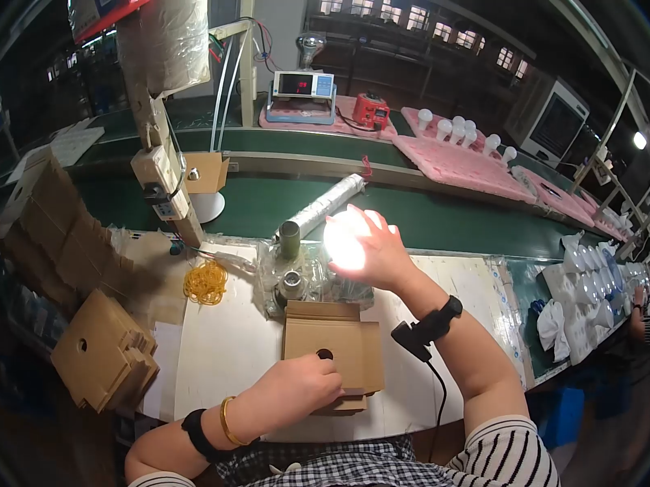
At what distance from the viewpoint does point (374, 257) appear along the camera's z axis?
35.0cm

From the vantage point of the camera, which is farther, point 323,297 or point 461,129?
point 461,129

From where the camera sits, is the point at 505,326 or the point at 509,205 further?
the point at 509,205

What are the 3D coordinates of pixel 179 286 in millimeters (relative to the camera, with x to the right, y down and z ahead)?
(-306, 89, 453)

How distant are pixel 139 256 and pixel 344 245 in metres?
0.477

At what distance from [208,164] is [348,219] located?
0.388 m

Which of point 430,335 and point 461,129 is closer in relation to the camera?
point 430,335

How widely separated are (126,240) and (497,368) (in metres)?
0.784

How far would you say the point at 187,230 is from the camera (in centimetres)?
44.3

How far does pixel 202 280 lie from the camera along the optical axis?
455mm

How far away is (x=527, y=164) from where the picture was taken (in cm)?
126.9

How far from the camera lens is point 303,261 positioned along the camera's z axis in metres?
0.487

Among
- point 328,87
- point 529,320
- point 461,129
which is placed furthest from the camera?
point 461,129

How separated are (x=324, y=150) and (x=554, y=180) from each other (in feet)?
5.725

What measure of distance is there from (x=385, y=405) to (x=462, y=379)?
0.576 feet

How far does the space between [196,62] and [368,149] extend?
794mm

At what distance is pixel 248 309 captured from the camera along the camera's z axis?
44.9 cm

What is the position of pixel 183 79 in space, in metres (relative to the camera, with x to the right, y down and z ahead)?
(-0.159, -0.185, 0.201)

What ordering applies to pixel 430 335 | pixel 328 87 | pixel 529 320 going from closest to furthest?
pixel 430 335, pixel 529 320, pixel 328 87

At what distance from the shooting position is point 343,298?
1.546 feet

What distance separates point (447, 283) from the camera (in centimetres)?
55.1

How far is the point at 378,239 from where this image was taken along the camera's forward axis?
1.211 ft

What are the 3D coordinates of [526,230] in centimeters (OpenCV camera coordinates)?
(80.9, -5.2, 76.1)
